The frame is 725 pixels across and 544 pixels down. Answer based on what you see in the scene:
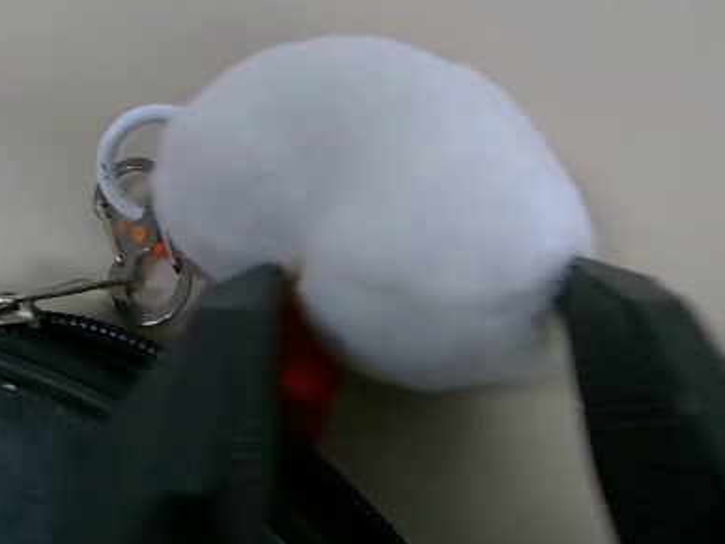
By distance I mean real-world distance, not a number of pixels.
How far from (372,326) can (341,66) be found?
0.04 m

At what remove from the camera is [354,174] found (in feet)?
0.32

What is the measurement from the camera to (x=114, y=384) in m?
0.10

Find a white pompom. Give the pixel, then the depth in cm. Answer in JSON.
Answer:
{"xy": [382, 202], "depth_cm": 9.4}

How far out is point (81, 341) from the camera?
0.11 metres

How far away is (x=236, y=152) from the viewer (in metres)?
0.10

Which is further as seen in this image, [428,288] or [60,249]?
[60,249]

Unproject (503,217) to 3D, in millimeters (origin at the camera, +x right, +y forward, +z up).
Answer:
(18, 94, 7)

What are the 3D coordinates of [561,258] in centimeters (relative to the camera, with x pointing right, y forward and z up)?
(2.6, 9.7, 0.2)

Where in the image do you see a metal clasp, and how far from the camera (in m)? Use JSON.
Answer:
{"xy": [135, 249], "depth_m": 0.124}

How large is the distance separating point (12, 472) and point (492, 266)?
7.7 cm

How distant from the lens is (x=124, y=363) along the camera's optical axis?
107 mm

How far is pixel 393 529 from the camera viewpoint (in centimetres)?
10.1

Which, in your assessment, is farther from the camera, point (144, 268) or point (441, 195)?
point (144, 268)

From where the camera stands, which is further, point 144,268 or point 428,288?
point 144,268

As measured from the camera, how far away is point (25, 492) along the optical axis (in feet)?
0.36

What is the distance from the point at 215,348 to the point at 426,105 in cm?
4.5

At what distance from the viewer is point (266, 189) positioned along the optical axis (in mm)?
101

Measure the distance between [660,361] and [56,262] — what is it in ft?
0.32
